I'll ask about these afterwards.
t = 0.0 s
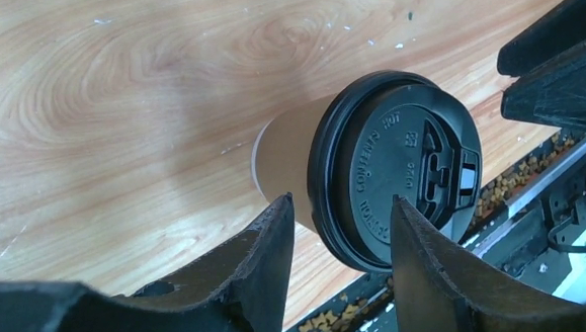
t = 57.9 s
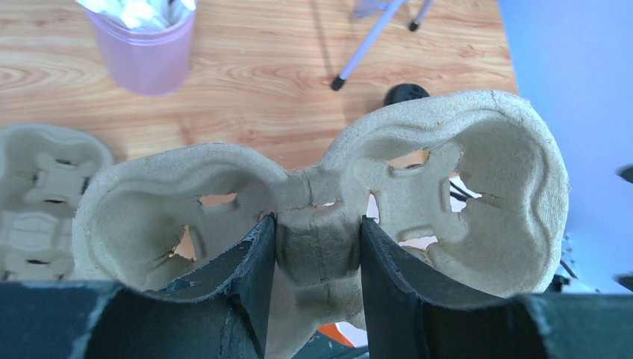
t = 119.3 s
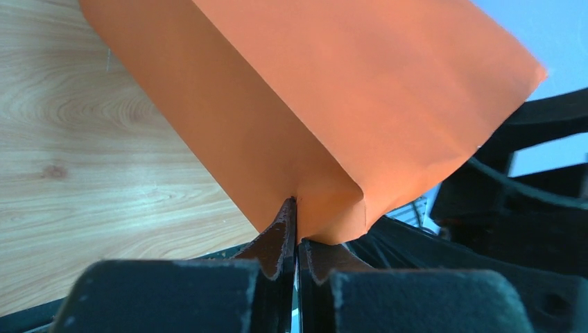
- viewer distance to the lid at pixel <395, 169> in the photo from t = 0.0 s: 17.6 cm
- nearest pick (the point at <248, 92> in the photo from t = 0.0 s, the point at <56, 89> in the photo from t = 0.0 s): the point at <56, 89> in the photo from t = 0.0 s
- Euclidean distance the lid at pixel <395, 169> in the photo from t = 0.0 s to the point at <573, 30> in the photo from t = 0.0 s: 9.1 cm
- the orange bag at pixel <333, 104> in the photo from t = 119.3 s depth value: 11.4 cm
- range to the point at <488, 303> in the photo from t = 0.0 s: 6.5 cm
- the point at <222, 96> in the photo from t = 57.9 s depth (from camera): 47.8 cm
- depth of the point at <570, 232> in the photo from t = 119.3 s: 12.4 cm
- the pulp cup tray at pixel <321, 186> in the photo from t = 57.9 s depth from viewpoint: 13.3 cm
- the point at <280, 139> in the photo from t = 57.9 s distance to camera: 50.9 cm
